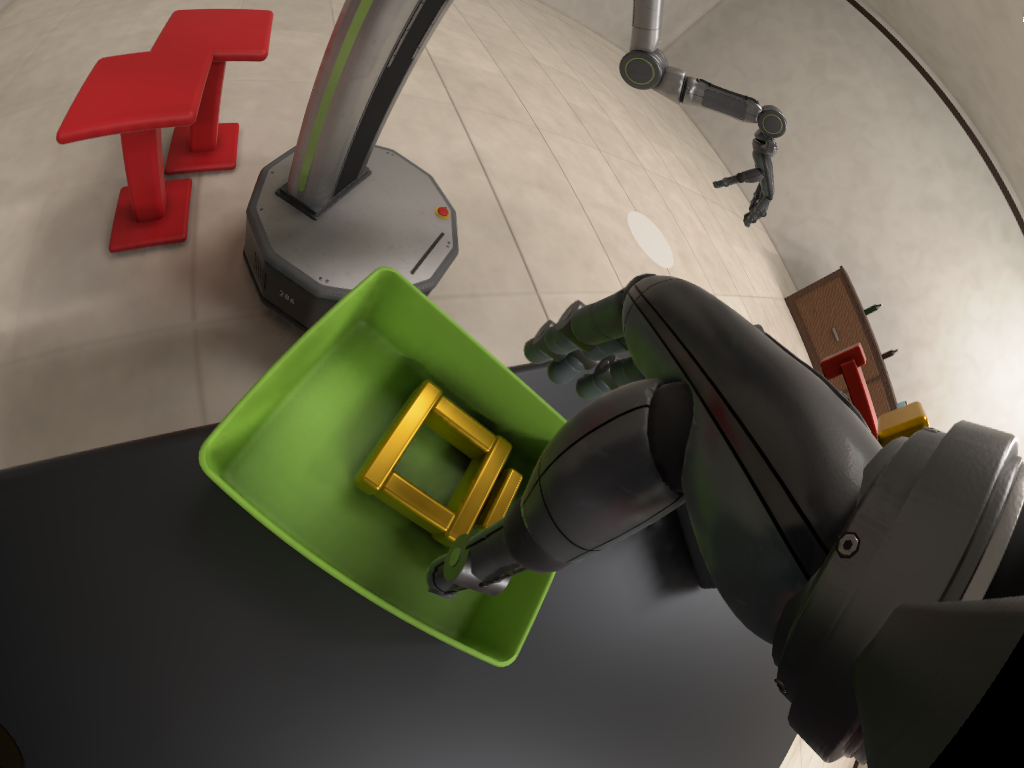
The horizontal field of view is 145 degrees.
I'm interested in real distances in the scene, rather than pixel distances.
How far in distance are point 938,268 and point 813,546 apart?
678.1 centimetres

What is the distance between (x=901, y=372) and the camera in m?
3.888

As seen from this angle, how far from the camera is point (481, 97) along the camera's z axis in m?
1.943

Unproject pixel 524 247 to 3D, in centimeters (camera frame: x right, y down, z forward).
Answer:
(5.2, -56.6, 161.6)

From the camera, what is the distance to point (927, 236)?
125.42 inches

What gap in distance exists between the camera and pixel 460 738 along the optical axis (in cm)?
23.5

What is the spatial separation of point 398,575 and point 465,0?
4570 millimetres

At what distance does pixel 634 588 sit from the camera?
15.19 inches

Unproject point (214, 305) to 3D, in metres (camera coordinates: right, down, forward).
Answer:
(-0.792, -0.209, 0.863)

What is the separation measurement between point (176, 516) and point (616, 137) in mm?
3557

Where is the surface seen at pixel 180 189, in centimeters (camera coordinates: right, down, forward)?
(-101.1, -59.3, 84.0)

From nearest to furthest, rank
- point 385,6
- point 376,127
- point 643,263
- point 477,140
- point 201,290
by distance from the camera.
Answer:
point 385,6, point 376,127, point 201,290, point 477,140, point 643,263

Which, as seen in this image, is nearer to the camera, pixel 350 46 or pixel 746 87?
pixel 350 46

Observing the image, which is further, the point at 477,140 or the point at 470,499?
the point at 477,140

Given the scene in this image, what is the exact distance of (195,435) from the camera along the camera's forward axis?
221 mm

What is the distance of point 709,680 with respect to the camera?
1.315 feet

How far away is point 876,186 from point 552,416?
6.784m

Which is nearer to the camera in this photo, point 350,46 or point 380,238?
point 350,46

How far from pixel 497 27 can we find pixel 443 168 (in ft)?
8.522

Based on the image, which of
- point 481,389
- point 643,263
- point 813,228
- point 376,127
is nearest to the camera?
point 481,389

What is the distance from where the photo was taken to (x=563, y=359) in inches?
9.31

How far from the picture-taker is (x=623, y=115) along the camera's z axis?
3.271 metres

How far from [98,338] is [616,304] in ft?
3.932
